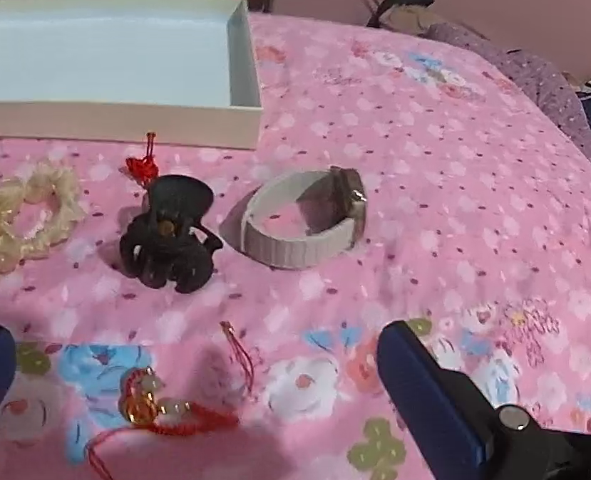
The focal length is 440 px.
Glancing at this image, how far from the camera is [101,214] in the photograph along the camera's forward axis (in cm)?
23.9

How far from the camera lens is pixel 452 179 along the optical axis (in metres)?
0.323

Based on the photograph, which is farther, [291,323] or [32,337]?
[291,323]

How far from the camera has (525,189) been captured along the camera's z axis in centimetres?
33.9

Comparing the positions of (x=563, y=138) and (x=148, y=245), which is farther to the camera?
(x=563, y=138)

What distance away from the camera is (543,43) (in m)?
1.310

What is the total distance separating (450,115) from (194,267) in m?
0.295

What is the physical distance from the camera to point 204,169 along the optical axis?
28.4 cm

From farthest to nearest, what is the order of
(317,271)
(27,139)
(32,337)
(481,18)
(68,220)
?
(481,18), (27,139), (317,271), (68,220), (32,337)

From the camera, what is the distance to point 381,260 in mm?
259

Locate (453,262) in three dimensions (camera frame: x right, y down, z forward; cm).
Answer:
(10.2, 1.6, 26.8)

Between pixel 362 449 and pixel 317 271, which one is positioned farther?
pixel 317 271

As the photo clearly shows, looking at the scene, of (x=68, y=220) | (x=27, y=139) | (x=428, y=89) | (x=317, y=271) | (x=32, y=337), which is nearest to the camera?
(x=32, y=337)

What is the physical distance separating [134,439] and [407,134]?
0.298 m

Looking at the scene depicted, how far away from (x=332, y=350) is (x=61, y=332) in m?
0.131

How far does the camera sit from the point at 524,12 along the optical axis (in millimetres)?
1218

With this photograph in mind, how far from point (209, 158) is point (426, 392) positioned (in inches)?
9.37

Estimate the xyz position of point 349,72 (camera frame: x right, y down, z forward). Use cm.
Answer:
(5.7, -15.8, 39.9)

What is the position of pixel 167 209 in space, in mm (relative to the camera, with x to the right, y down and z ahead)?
(-59, -14, 197)

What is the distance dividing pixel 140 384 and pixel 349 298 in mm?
118

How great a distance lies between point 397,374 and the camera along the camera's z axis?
107 millimetres

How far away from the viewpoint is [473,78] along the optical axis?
482mm

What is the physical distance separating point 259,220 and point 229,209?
0.020 m
